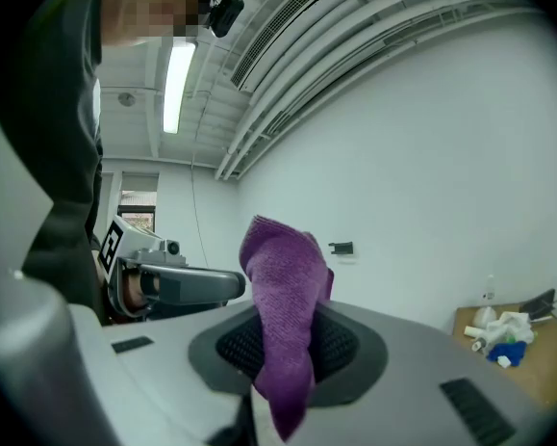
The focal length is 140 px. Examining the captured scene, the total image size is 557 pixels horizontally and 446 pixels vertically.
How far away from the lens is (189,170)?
2465mm

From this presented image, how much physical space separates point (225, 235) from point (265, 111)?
2.08 meters

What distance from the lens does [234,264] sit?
2.57m

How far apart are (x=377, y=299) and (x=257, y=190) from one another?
204.2 cm

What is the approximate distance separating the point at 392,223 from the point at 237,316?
1040 mm

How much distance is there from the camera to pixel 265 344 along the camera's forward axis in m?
0.07

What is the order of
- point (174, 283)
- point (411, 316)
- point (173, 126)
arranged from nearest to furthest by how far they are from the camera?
point (174, 283)
point (411, 316)
point (173, 126)

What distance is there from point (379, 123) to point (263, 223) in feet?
4.15

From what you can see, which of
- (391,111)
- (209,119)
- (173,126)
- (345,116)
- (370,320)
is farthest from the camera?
(209,119)

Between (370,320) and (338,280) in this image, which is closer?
(370,320)

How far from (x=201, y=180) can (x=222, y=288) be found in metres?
2.95

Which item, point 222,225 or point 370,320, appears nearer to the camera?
point 370,320

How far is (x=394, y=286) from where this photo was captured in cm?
73.8

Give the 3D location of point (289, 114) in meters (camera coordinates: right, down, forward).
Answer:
(0.109, -1.261, 1.459)

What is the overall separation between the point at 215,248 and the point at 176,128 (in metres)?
1.91

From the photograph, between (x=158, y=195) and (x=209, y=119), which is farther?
(x=158, y=195)

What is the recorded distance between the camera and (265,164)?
6.724ft

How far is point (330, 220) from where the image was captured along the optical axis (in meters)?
1.18

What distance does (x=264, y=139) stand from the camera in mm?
2025

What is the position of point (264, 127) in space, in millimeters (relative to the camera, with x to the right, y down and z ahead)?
(-181, -1134, 1558)

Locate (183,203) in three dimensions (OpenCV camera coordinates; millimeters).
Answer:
(-1676, -344, 2314)

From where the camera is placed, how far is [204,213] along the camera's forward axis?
2.49 m

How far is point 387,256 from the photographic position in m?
0.80
